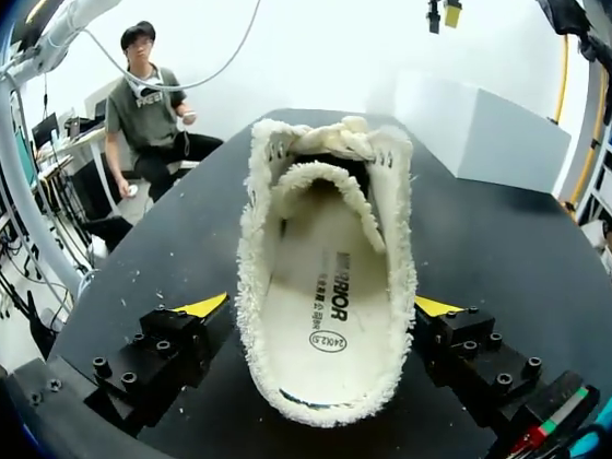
Input: Find the real distance, not the image one, between the point at (236, 137) and the point at (318, 58). (in mm)
Output: 1018
Input: Along the viewing direction, how far away is the cream printed insole at pixel (324, 298) (mm)?
Output: 115
Input: Is the point at (202, 66) farther from the camera than the point at (282, 281), or is it the other way around?
Output: point at (202, 66)
